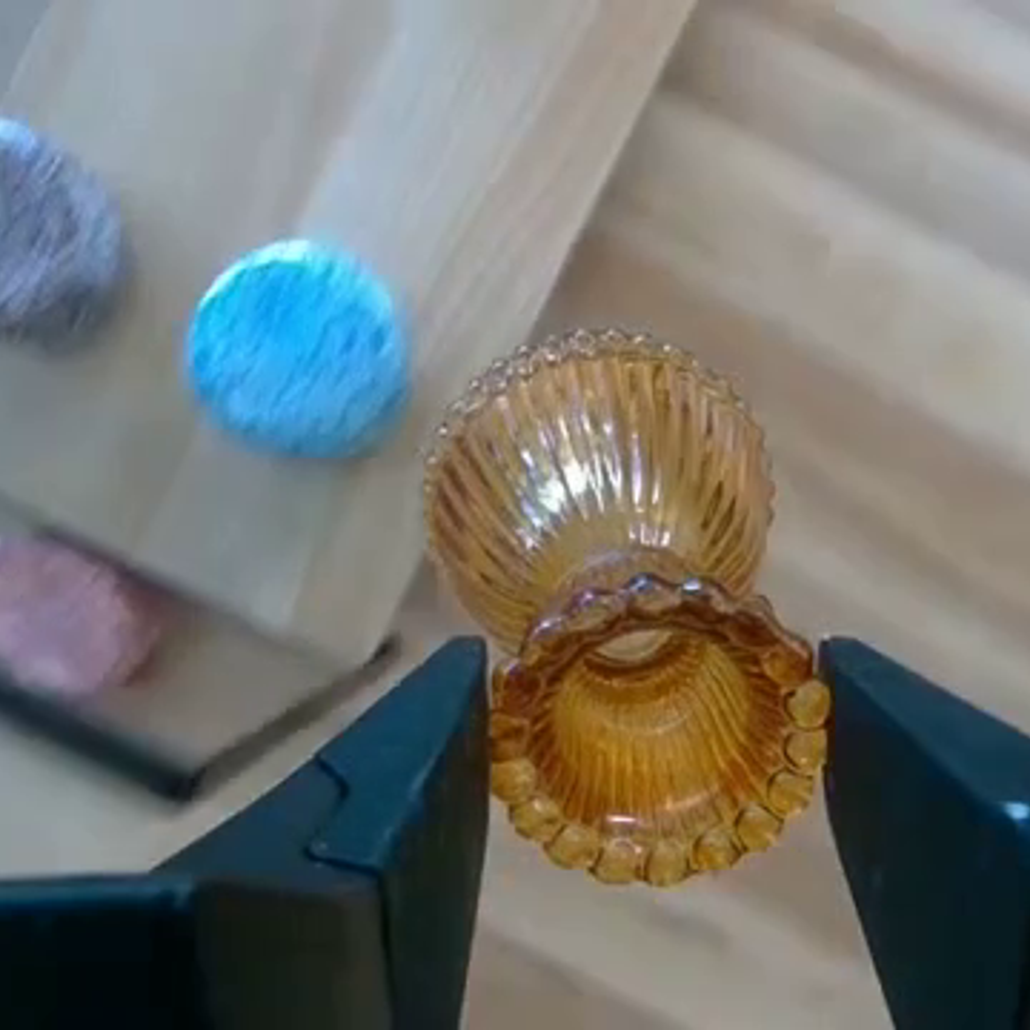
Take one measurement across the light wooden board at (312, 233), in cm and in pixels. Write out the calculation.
True size ≈ 19.3 cm
Opposite edges: (14, 87), (523, 337)
Apparent size = √((523 - 14)² + (337 - 87)²) = 567 px
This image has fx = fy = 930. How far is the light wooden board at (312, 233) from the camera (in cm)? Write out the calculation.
Depth = focal length × true size / apparent size = 930 × 19.3 / 567 = 31.7 cm
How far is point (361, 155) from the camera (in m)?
0.308
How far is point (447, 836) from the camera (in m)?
0.079
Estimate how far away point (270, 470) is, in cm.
30.7
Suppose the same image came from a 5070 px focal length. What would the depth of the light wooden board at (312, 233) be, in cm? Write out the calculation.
Depth = focal length × true size / apparent size = 5070 × 19.3 / 567 = 172.6 cm
